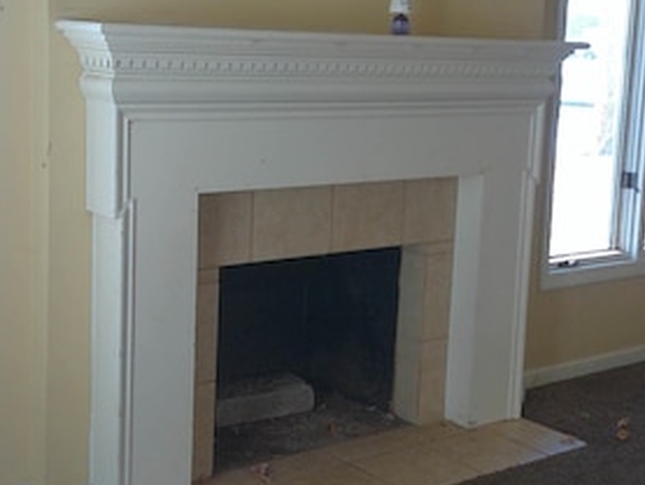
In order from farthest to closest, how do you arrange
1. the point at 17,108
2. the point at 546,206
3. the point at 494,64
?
1. the point at 546,206
2. the point at 494,64
3. the point at 17,108

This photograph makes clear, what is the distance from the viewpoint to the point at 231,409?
385cm

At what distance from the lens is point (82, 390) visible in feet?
10.5

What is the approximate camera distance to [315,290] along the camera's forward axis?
4.13 metres

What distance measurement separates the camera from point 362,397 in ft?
13.5

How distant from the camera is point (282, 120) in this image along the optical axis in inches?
128

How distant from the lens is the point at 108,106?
2.93m

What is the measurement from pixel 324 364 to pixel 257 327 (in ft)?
1.16

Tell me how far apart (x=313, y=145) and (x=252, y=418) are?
105cm

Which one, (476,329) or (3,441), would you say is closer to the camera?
(3,441)

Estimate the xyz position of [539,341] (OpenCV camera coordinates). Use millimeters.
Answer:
(856, 391, 4498)

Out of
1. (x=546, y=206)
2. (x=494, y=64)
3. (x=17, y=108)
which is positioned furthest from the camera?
(x=546, y=206)

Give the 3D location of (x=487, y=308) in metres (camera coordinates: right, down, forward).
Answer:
(0.57, 0.23, 3.95)

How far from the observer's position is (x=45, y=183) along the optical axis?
3042 mm

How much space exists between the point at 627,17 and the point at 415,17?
4.12 ft

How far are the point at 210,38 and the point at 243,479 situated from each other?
1.33 metres

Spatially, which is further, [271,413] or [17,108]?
[271,413]

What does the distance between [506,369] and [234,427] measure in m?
0.98

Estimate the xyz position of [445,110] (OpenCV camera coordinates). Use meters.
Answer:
(0.40, -0.42, 3.64)

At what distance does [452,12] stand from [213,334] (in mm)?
1343

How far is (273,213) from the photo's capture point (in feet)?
11.3

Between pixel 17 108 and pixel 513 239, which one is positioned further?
pixel 513 239

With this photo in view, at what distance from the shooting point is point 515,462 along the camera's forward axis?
3672mm
